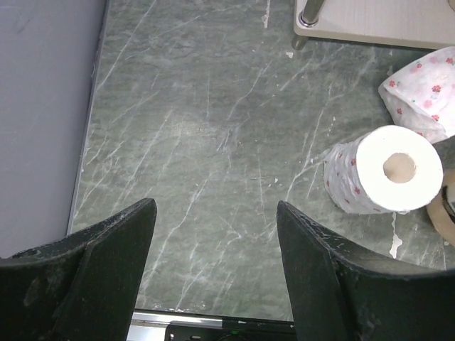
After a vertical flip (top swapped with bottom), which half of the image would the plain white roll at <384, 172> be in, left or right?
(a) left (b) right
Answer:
(b)
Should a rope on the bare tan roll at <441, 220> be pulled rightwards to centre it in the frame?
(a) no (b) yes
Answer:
(a)
